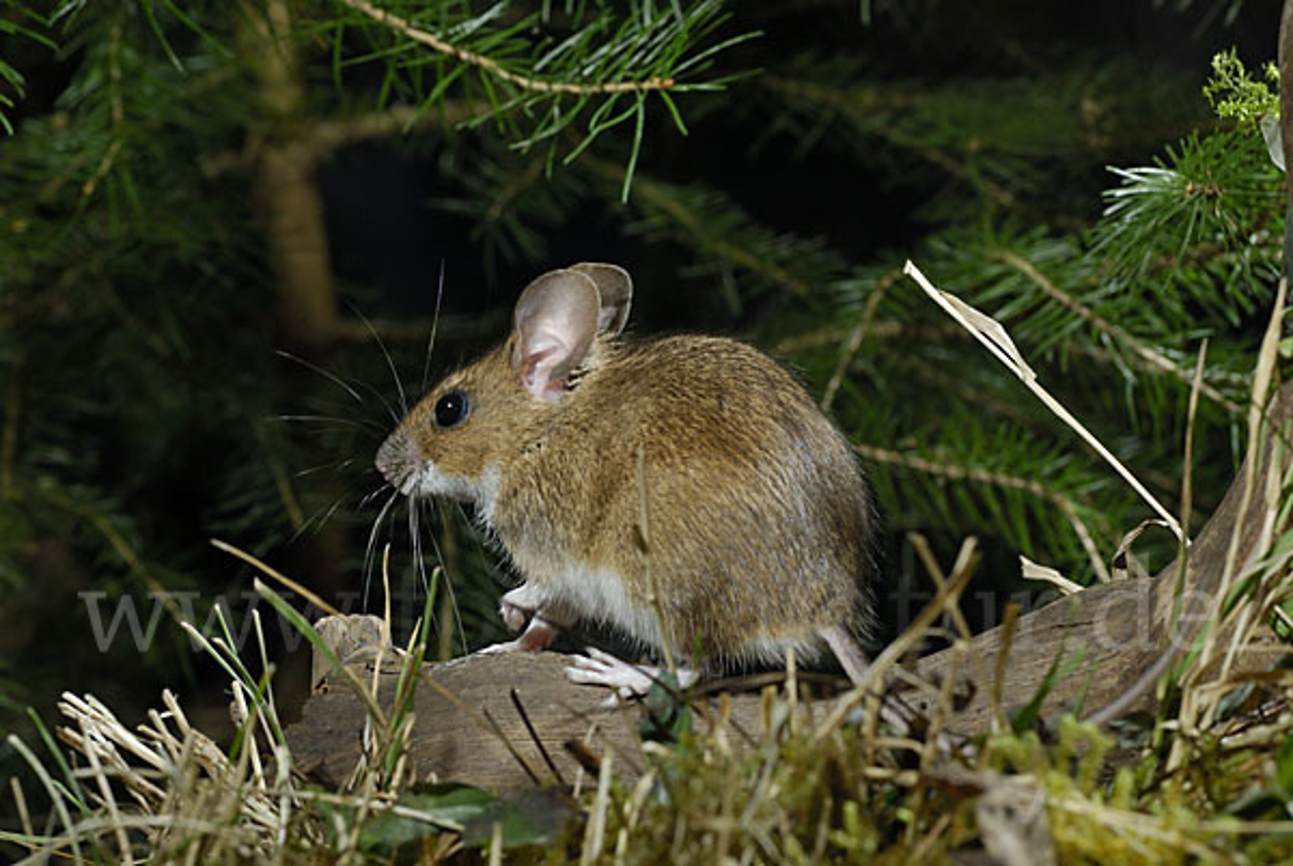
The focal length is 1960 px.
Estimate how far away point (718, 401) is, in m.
0.311
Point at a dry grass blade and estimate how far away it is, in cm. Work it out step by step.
Pixel: (1029, 380)
Edge pixels: (908, 263), (1184, 535)
Apparent span = sqrt((1184 - 908)^2 + (535 - 263)^2) = 388 px
True span: about 5.7 cm
Depth = focal length * true span / apparent span = 1960 * 5.7 / 388 = 28.8 cm
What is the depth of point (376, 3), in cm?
32.2
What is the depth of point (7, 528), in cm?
41.4
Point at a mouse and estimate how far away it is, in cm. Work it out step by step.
Pixel: (649, 487)
Edge pixels: (447, 375), (873, 617)
Apparent span = sqrt((873 - 447)^2 + (617 - 375)^2) = 490 px
True span: about 7.8 cm
Depth = focal length * true span / apparent span = 1960 * 7.8 / 490 = 31.2 cm
